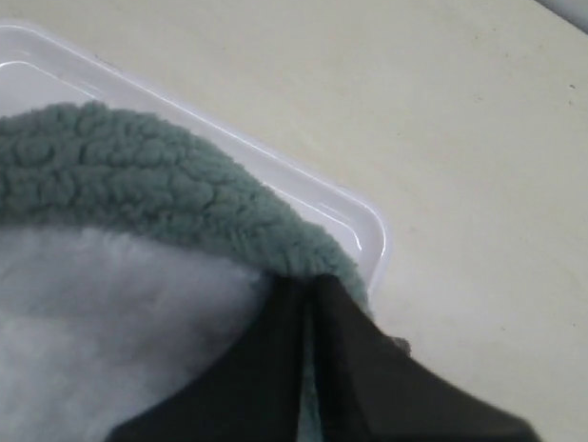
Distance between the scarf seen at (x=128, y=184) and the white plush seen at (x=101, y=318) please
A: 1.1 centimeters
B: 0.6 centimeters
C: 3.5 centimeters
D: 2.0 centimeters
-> C: 3.5 centimeters
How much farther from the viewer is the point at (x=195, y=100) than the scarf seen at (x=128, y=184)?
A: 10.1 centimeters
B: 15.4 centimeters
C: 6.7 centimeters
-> B: 15.4 centimeters
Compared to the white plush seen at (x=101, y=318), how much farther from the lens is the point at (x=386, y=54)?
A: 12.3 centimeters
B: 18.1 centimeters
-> B: 18.1 centimeters
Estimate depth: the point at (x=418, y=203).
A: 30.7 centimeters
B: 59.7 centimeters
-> A: 30.7 centimeters
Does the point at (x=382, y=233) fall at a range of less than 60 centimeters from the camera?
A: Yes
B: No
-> A: Yes
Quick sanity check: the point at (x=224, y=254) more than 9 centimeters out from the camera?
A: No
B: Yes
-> B: Yes
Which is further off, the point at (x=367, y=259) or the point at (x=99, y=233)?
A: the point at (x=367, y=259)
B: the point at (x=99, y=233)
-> A: the point at (x=367, y=259)
